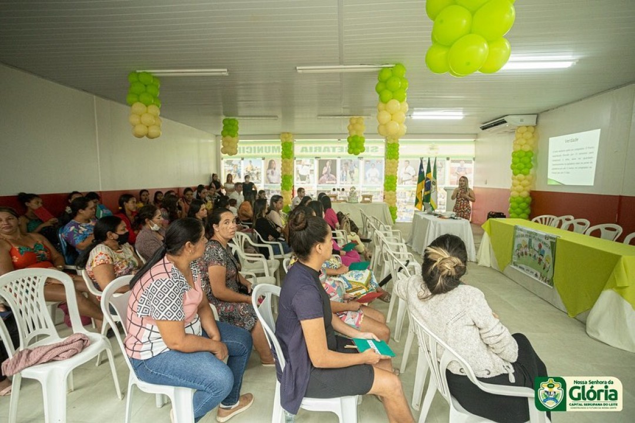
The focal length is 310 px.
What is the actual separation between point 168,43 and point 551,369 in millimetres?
4697

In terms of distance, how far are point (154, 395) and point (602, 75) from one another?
21.9ft

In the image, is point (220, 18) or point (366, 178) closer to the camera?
point (220, 18)

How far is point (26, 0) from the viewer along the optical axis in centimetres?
259

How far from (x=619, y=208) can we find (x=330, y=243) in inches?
244

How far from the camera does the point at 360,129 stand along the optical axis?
713 cm

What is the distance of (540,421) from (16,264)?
138 inches

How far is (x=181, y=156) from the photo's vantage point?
9.02 metres

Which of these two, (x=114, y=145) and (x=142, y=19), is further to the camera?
(x=114, y=145)

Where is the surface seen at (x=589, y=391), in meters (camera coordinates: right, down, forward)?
(1.47, 0.98, 1.68)

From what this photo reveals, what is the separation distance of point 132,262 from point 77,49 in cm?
280

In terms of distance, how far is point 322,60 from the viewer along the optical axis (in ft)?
13.2

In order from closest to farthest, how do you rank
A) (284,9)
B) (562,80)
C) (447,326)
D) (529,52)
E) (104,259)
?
(447,326) → (104,259) → (284,9) → (529,52) → (562,80)

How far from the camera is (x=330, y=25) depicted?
306 centimetres

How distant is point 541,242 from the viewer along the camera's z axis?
3645mm

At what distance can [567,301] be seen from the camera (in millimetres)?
3215

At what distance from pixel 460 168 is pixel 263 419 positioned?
10.9 metres

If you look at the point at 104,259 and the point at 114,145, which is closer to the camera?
the point at 104,259

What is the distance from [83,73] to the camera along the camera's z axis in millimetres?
4445

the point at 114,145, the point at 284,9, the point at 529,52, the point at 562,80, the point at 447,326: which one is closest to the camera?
the point at 447,326

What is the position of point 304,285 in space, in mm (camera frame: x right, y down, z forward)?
(-57, 319, 1345)

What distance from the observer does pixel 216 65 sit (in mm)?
4148

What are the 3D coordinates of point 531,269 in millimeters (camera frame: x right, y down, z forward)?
(2685, 731, 3893)
